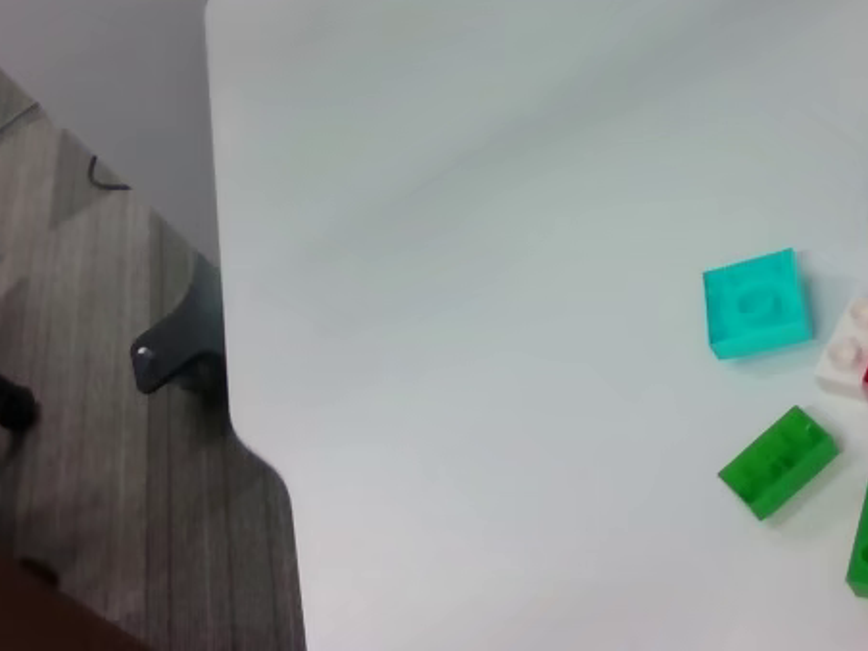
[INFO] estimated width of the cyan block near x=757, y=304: 3.2 centimeters
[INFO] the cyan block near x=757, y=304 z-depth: 38.0 centimeters
